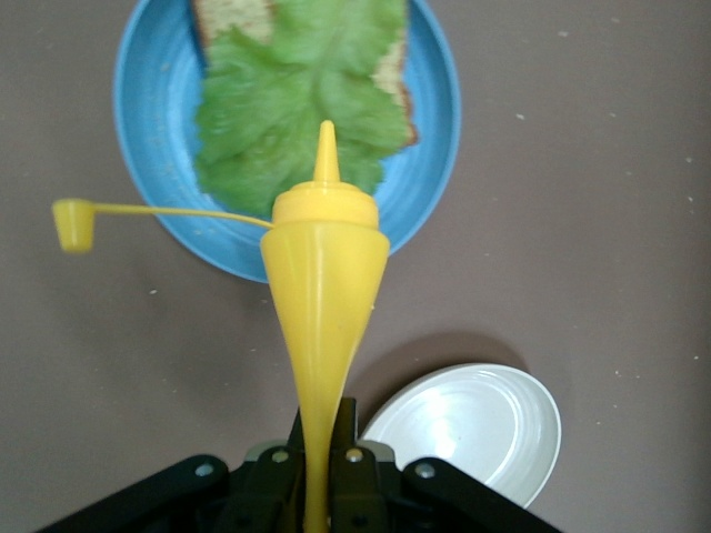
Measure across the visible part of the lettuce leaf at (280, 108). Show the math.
Actual size ≈ 11.4 cm
Opposite edges: (198, 108), (404, 108)
Apparent size = 404 − 198 = 206 px
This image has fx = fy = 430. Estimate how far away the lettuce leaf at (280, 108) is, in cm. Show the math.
Distance = focal length × actual size ÷ apparent size = 430 × 11.4 ÷ 206 = 23.8 cm
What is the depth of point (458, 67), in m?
0.30
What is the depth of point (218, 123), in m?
0.22
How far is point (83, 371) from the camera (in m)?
0.30
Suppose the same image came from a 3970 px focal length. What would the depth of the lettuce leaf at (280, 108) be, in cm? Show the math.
Distance = focal length × actual size ÷ apparent size = 3970 × 11.4 ÷ 206 = 219.7 cm
